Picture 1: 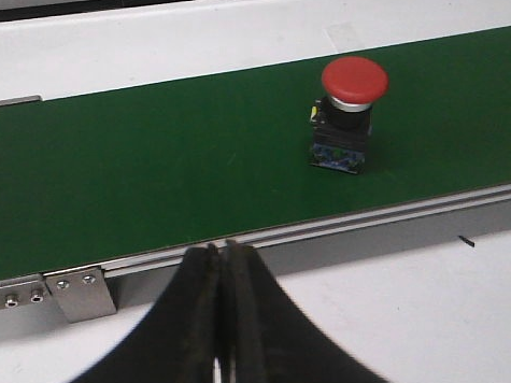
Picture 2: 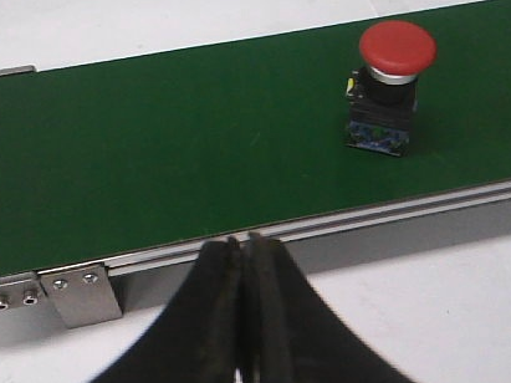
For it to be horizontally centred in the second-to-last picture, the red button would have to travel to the left.
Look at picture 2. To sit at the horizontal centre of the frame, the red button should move left.
